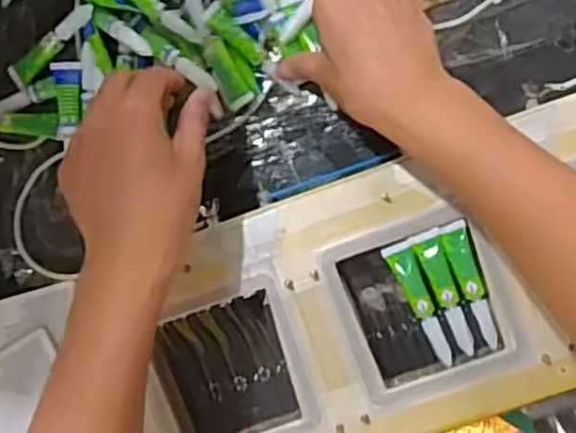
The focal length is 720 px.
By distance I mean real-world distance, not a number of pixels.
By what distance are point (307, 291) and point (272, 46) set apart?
16.6 centimetres

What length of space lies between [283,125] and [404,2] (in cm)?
12.3

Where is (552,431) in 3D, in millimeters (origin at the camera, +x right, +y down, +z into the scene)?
(169, 137, 456)

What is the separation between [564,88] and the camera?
0.46 m

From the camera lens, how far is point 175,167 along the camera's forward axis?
404 mm

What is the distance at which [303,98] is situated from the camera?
498 mm

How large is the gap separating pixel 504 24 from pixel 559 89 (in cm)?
6.0

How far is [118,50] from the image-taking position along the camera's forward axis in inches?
19.93

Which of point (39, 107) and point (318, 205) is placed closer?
point (318, 205)

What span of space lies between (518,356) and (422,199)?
0.11 meters

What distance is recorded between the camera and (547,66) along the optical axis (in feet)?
1.59

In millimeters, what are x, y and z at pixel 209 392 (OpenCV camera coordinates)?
(-52, 116, 477)

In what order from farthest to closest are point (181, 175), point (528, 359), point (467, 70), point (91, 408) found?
point (467, 70) > point (528, 359) > point (181, 175) > point (91, 408)

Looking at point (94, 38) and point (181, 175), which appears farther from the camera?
point (94, 38)

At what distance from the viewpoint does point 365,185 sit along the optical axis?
1.505 feet

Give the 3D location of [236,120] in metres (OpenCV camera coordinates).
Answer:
(-0.036, -0.067, 0.502)

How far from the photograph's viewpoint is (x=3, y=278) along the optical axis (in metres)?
0.53

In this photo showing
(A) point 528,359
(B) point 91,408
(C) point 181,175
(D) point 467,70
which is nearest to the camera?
(B) point 91,408

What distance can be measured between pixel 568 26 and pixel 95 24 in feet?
1.05

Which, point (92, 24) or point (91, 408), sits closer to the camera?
point (91, 408)

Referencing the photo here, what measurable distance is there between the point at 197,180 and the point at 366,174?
11.2 cm

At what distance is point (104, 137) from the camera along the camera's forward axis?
1.280ft

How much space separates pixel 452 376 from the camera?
453 millimetres
